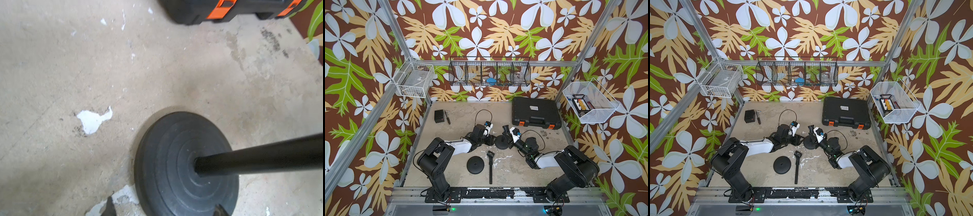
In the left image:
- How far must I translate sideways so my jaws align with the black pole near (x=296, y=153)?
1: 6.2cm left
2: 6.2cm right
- 2
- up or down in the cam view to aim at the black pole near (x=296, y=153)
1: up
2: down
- 1
